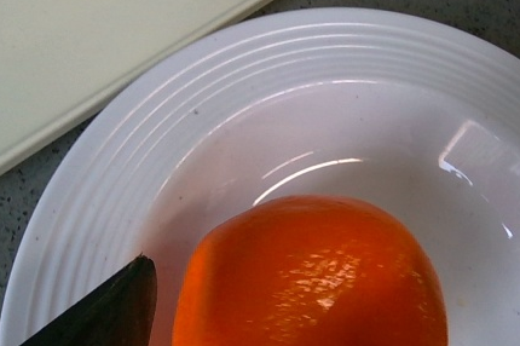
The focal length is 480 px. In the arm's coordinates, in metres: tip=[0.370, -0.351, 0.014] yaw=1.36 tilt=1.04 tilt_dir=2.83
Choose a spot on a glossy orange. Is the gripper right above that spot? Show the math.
Glossy orange: pixel (310, 329)
Going straight down, the gripper lands at: (336, 283)
Gap right in the picture ≈ -0.005 m
Gap up in the picture ≈ -0.009 m
Picture right, in the arm's axes = (cos(yaw), sin(yaw)) = (cos(1.36), sin(1.36)) = (0.209, 0.978)
Picture up, in the arm's axes = (-sin(yaw), cos(yaw)) = (-0.978, 0.209)
Move = gap right × picture right + gap up × picture up = -0.005 × (0.209, 0.978) + (-0.009) × (-0.978, 0.209) = (0.008, -0.007) m
New position = tip + move = (0.370, -0.351) + (0.008, -0.007) = (0.378, -0.358) m
Length of the move = √(0.008² + (-0.007)²) = 0.011 m
Lined up (within 0.02 m)? 0.011 < 0.02, so yes
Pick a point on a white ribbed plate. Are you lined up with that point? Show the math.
White ribbed plate: pixel (316, 57)
Going straight down, the gripper lands at: (336, 283)
Gap right in the picture ≈ 0.001 m
Gap up in the picture ≈ 0.088 m
Picture right, in the arm's axes = (cos(yaw), sin(yaw)) = (cos(1.36), sin(1.36)) = (0.209, 0.978)
Picture up, in the arm's axes = (-sin(yaw), cos(yaw)) = (-0.978, 0.209)
Move = gap right × picture right + gap up × picture up = 0.001 × (0.209, 0.978) + 0.088 × (-0.978, 0.209) = (-0.086, 0.019) m
New position = tip + move = (0.370, -0.351) + (-0.086, 0.019) = (0.284, -0.332) m
Length of the move = √((-0.086)² + 0.019²) = 0.088 m
Lined up (within 0.02 m)? 0.088 ≥ 0.02, so no
